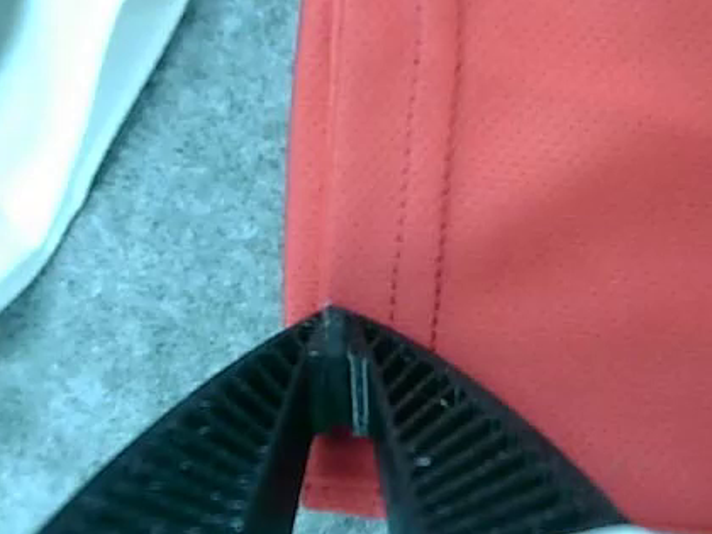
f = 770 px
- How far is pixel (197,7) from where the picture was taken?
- ~11.8 cm
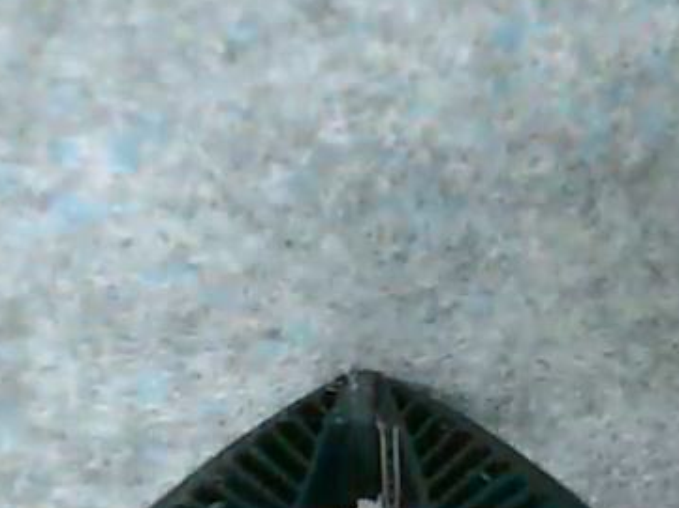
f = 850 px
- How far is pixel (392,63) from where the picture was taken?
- ~10.1 cm
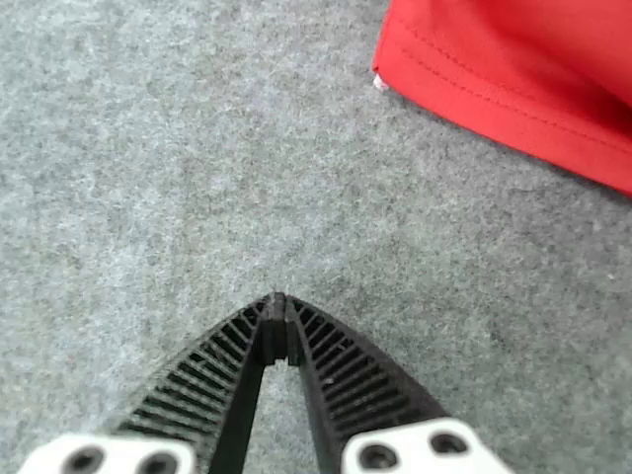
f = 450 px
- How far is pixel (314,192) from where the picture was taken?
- ~14.0 cm
